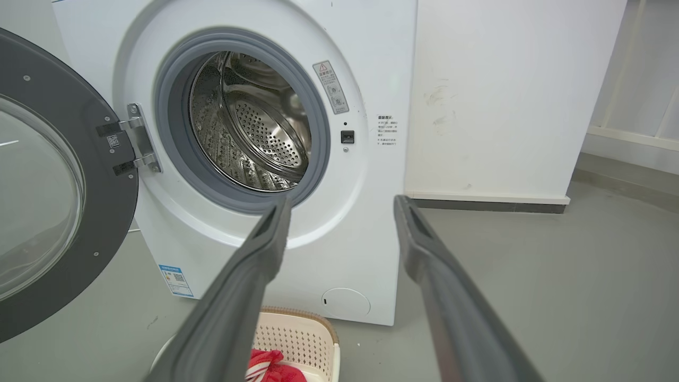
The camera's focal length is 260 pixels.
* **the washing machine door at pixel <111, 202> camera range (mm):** 480
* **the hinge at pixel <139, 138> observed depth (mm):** 519
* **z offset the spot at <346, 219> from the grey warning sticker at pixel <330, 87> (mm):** 85
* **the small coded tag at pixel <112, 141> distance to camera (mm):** 473
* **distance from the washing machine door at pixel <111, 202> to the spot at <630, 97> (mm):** 1862
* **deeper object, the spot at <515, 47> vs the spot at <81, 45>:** spot at <515, 47>
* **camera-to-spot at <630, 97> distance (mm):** 1086
